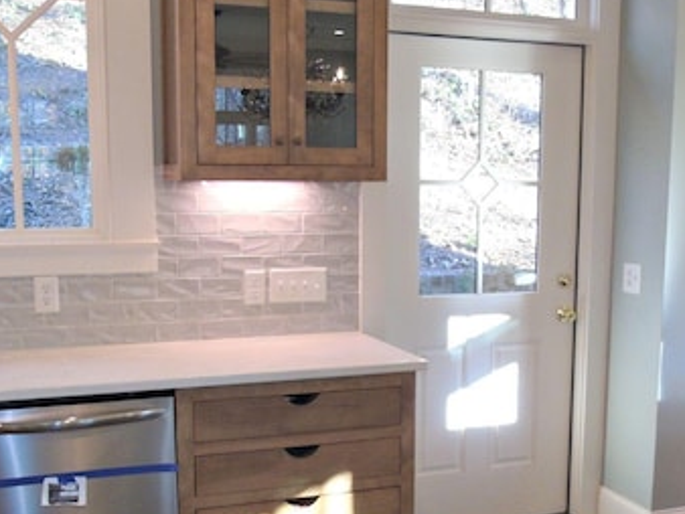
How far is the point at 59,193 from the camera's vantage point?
304 centimetres

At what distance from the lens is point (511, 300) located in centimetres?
364

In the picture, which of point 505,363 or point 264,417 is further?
point 505,363

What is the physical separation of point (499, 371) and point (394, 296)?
552 millimetres

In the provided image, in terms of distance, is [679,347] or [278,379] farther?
[679,347]

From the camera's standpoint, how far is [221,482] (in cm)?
264

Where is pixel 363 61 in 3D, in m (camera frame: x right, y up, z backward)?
(0.07, 0.60, -2.94)

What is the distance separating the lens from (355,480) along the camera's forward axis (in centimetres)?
277

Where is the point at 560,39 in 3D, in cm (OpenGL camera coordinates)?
(83, 83, -358)

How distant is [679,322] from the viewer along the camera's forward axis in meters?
3.39

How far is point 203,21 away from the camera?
2.78 m

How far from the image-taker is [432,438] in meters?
3.55

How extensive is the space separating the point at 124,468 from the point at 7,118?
3.81ft

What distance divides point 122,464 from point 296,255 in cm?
100

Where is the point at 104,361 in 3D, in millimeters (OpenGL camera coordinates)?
(-704, -312, -2820)

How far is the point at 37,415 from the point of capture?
248 cm

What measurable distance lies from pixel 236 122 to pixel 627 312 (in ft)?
5.61

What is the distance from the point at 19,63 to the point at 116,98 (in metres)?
0.30

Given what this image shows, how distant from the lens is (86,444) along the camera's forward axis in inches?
99.4

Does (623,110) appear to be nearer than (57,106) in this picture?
No

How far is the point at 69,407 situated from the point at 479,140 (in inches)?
71.9
